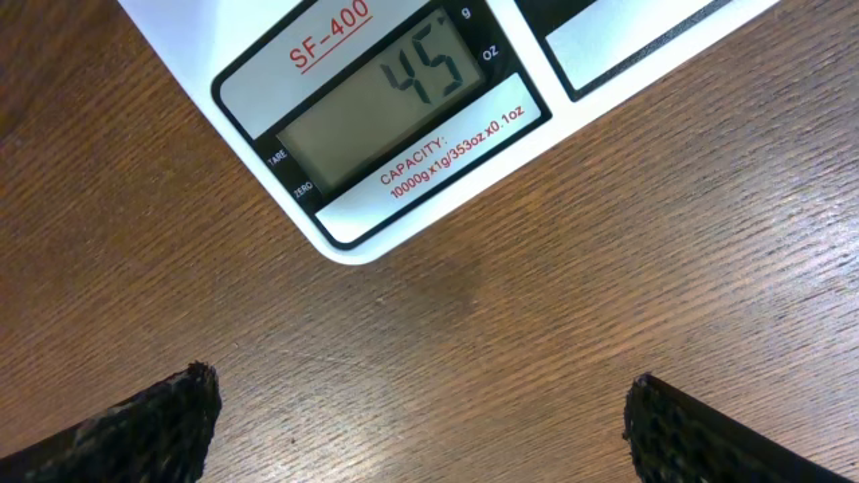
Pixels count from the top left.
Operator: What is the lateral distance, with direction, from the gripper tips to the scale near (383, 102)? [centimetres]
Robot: left 1.1 centimeters
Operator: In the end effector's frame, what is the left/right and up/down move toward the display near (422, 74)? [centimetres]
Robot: left 0.1 centimeters; up 6.2 centimeters
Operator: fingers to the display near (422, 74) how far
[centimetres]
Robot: approximately 7.5 centimeters
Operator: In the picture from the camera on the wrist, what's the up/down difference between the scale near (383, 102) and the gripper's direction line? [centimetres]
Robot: up 5.6 centimeters
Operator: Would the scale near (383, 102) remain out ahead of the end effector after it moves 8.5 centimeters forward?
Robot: no
